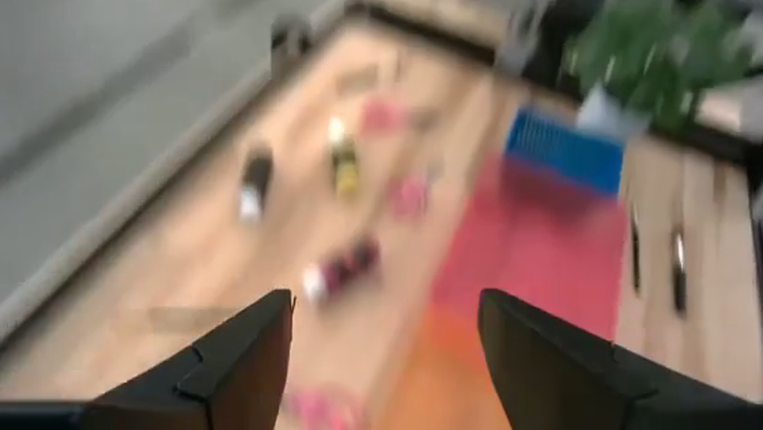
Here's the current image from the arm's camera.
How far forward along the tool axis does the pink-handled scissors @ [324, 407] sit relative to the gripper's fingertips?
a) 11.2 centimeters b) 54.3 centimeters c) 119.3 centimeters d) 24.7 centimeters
d) 24.7 centimeters
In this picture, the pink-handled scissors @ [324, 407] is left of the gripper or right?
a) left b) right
a) left
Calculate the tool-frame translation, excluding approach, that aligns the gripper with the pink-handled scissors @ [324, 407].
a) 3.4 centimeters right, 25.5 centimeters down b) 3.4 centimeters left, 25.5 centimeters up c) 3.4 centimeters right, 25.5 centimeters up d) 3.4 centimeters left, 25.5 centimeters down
d) 3.4 centimeters left, 25.5 centimeters down
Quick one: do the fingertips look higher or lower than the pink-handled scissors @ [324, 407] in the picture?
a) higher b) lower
a) higher
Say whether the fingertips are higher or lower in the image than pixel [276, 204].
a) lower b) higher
a) lower
